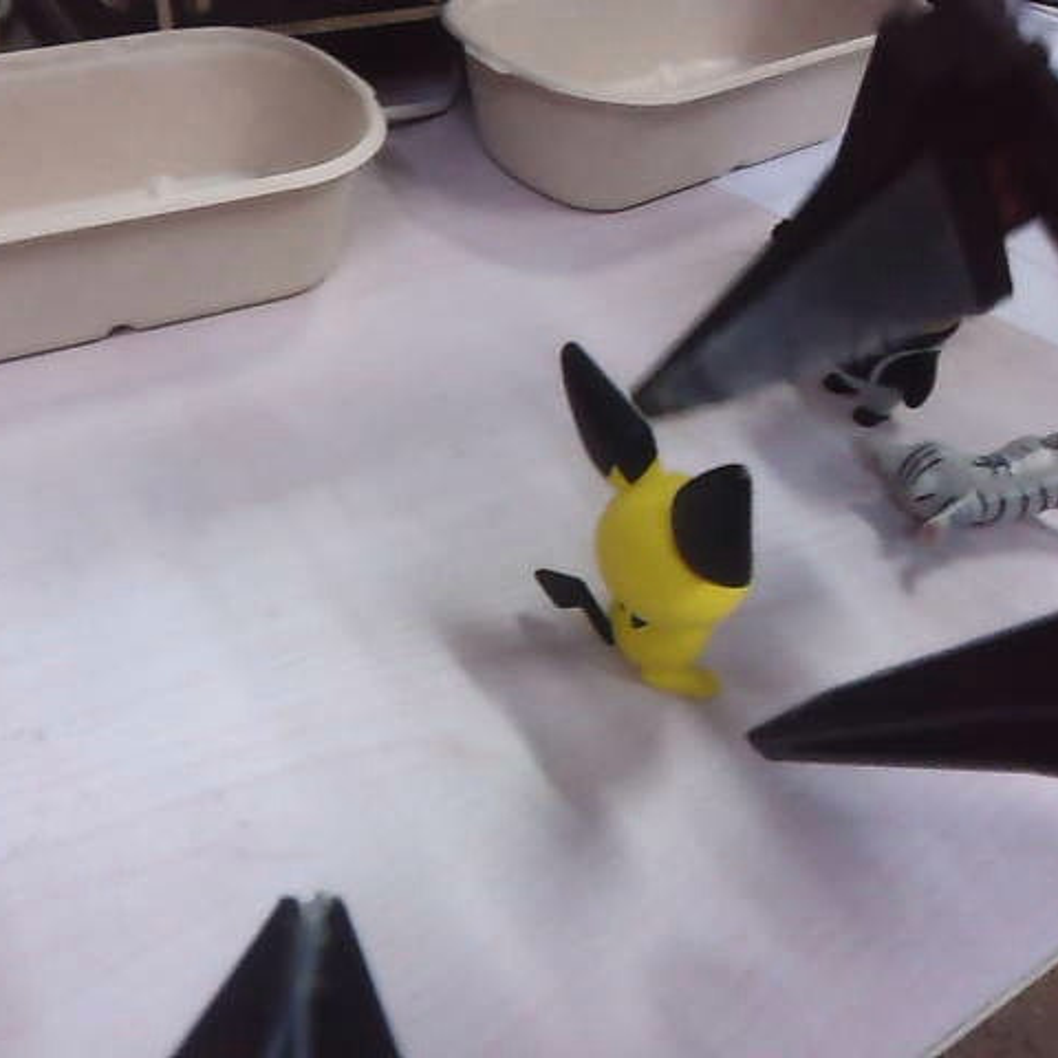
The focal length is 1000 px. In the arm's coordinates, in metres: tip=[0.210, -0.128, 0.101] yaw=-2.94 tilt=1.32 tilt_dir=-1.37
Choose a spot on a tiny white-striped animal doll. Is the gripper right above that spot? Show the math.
Tiny white-striped animal doll: pixel (946, 486)
Going straight down, the gripper lands: below the picture
Error right in the picture ≈ 0.139 m
Error up in the picture ≈ 0.147 m
Picture right, in the arm's axes = (cos(yaw), sin(yaw)) = (cos(-2.94), sin(-2.94)) = (-0.980, -0.200)
Picture up, in the arm's axes = (-sin(yaw), cos(yaw)) = (0.200, -0.980)
Move = error right · picture right + error up · picture up = 0.139 · (-0.980, -0.200) + 0.147 · (0.200, -0.980) = (-0.107, -0.172) m
Goal = tip + move = (0.210, -0.128) + (-0.107, -0.172) = (0.103, -0.300) m
Length of the move = √((-0.107)² + (-0.172)²) = 0.203 m
Lined up (within 0.02 m)? 0.203 ≥ 0.02, so no
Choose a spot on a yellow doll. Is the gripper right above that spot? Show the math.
Yellow doll: pixel (675, 530)
Going straight down, the gripper lands: below the picture
Error right in the picture ≈ 0.056 m
Error up in the picture ≈ 0.091 m
Picture right, in the arm's axes = (cos(yaw), sin(yaw)) = (cos(-2.94), sin(-2.94)) = (-0.980, -0.200)
Picture up, in the arm's axes = (-sin(yaw), cos(yaw)) = (0.200, -0.980)
Move = error right · picture right + error up · picture up = 0.056 · (-0.980, -0.200) + 0.091 · (0.200, -0.980) = (-0.037, -0.100) m
Goal = tip + move = (0.210, -0.128) + (-0.037, -0.100) = (0.173, -0.228) m
Length of the move = √((-0.037)² + (-0.100)²) = 0.107 m
Lined up (within 0.02 m)? 0.107 ≥ 0.02, so no
